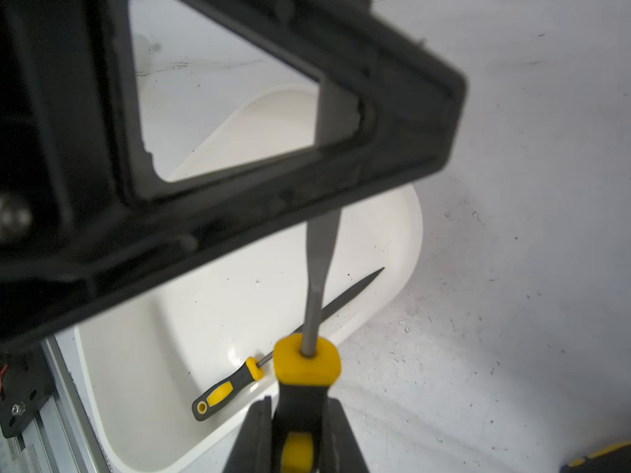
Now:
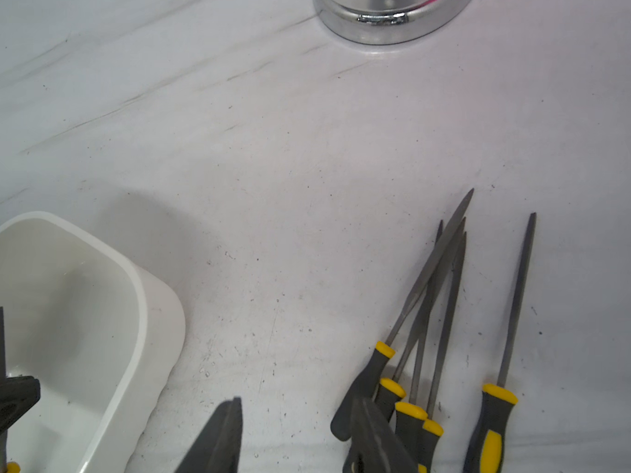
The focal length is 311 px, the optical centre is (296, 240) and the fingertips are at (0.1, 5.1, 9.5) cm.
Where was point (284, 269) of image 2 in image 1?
[550, 264]
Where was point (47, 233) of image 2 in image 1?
[297, 113]
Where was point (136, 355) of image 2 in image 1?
[394, 270]
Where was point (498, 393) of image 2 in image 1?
out of view
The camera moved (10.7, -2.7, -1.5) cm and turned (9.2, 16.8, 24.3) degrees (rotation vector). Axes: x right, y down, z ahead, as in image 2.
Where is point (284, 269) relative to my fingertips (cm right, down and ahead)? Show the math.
Match in image 1: (550, 264)
Lens distortion: small
With the camera's turn undone = (550, 264) rotated by (-9.2, -16.8, -24.3) degrees = (426, 233)
Disparity in x = 426 - 284 = 142 px
Pixels from centre = 426 - 296 = 130 px
Depth = (focal length * move right - pixels from centre * move ahead) / disparity = (311 * 10.7 - 130 * (-1.5)) / 142 = (3327.7 - (-195)) / 142 = 3522.7 / 142 = 24.8 cm
Right of the camera ≈ -1.0 cm
Down from the camera ≈ 2.1 cm
From the fingertips = (right, down, depth) - fingertips = (-1.0, 2.1, 24.8) - (0.1, 5.1, 9.5) = (-1.1, -3.0, 15.3) cm
Between the fingers? no
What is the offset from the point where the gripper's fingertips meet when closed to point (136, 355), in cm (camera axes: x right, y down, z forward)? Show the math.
Match in image 1: (394, 270)
Lens distortion: small
With the camera's turn undone = (394, 270) rotated by (-9.2, -16.8, -24.3) degrees = (317, 294)
Disparity in x = 317 - 136 = 181 px
Pixels from centre = 317 - 296 = 21 px
Depth = (focal length * move right - pixels from centre * move ahead) / disparity = (311 * 10.7 - 21 * (-1.5)) / 181 = (3327.7 - (-31.5)) / 181 = 3359.2 / 181 = 18.6 cm
Right of the camera ≈ -9.6 cm
Down from the camera ≈ 6.4 cm
From the fingertips = (right, down, depth) - fingertips = (-9.6, 6.4, 18.6) - (0.1, 5.1, 9.5) = (-9.7, 1.3, 9.1) cm
Between the fingers? no
